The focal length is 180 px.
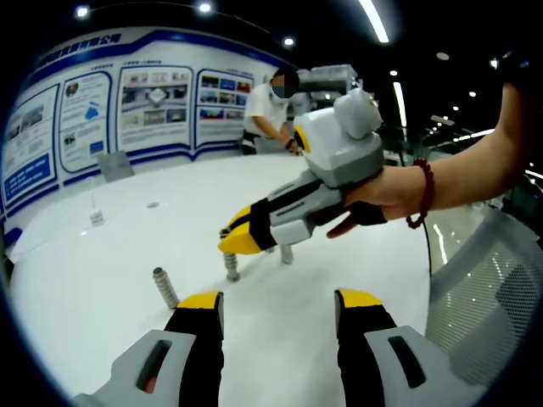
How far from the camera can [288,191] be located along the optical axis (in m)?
0.192

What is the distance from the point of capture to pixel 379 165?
136 millimetres

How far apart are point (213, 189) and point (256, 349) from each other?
0.493m

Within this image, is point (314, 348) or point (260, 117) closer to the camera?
point (314, 348)

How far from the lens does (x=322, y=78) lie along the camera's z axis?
6.381ft

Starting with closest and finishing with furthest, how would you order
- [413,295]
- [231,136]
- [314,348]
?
[314,348] < [413,295] < [231,136]

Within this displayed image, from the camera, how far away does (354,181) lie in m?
0.137

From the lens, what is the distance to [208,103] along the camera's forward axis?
198.0 centimetres

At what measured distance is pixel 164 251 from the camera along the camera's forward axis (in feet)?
0.817

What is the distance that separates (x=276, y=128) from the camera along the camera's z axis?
153.7 centimetres

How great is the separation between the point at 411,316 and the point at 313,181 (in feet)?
0.682

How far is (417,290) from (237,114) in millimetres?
2785

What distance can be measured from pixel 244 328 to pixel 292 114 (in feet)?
9.497

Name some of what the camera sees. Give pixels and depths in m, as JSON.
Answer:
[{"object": "short grey pin", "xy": [287, 253], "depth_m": 0.256}]

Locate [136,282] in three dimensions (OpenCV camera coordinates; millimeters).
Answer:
(-191, 103, 176)

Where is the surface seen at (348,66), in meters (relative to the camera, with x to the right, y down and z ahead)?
(0.975, -1.884, 1.698)

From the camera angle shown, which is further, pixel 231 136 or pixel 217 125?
pixel 231 136

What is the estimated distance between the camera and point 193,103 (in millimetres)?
1822
